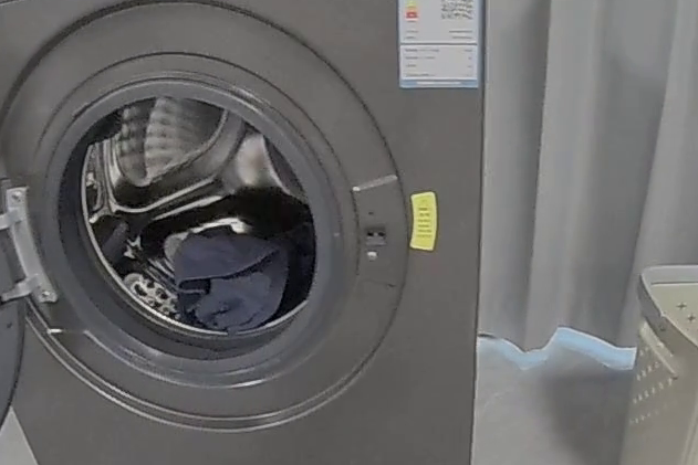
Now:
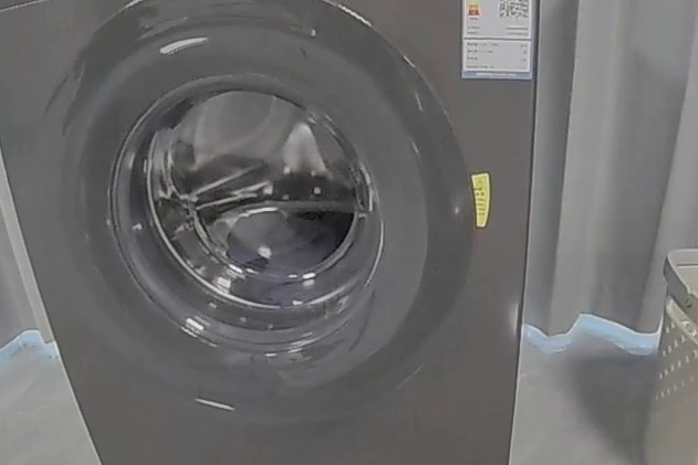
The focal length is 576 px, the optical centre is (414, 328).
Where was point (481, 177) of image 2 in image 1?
[424, 195]
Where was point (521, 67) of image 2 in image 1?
[466, 75]
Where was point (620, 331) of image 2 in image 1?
[599, 346]
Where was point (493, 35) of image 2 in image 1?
[434, 40]
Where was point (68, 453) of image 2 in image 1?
out of view
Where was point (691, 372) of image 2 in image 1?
[666, 400]
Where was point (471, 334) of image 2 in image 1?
[422, 363]
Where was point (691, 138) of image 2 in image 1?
[672, 145]
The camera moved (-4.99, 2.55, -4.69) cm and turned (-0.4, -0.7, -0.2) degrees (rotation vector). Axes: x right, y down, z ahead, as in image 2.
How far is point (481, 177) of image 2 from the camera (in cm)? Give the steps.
Same point in image 1: (424, 195)
Lens distortion: small
Without the rotation = (424, 195) rotated by (0.4, 0.7, 0.2) degrees = (432, 191)
Parallax in x = 432 - 481 = -49 px
Pixels from centre = 432 - 414 = 18 px
Depth = (focal length * move right - pixels from centre * move ahead) / parallax = (576 * (-4.99) - 18 * (-4.69)) / (-49) = (-2874.24 - (-84.42)) / (-49) = -2789.82 / (-49) = 56.9 cm
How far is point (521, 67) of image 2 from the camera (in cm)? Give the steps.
Same point in image 1: (466, 75)
Lens distortion: too large to triangulate
Estimated depth: about 51.2 cm
